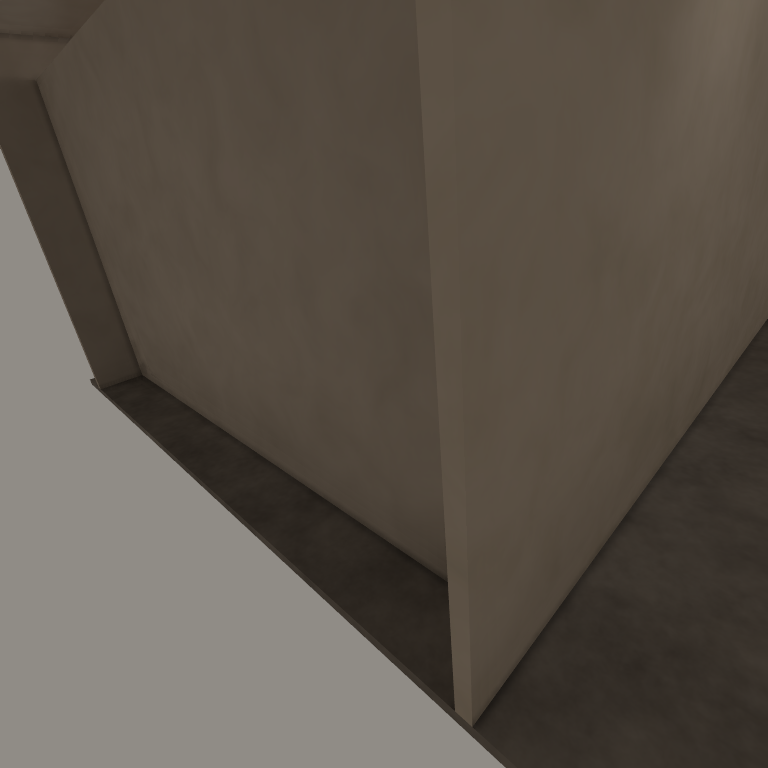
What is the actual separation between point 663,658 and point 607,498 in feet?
1.655

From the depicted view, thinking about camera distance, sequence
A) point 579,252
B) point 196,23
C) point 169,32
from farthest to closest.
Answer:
point 169,32, point 196,23, point 579,252

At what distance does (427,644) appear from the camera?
1497 millimetres

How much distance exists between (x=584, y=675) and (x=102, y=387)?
393.7cm

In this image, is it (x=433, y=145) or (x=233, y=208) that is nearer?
(x=433, y=145)

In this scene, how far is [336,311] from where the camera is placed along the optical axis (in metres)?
1.584

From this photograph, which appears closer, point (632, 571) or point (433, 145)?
point (433, 145)

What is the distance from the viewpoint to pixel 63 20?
281.7 cm

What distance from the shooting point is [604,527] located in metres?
1.737

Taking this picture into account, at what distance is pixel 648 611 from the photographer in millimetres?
1524

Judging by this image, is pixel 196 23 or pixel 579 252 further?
pixel 196 23

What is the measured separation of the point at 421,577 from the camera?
1.742 meters

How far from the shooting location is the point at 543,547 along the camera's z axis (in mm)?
1315

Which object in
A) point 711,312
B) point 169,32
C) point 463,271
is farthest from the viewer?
point 711,312

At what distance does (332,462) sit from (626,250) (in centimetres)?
139.0

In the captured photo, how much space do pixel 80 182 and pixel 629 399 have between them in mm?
3719

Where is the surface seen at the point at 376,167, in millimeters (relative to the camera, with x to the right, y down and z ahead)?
(-20, -579, 1214)

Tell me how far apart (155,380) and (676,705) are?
378.6 cm

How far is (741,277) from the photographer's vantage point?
2.466m

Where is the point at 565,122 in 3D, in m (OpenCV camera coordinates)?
(0.336, -0.484, 0.840)

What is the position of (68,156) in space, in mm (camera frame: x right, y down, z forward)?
(-2214, -1596, 3184)

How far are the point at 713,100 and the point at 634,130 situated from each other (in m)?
0.628

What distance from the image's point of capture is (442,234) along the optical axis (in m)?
0.723
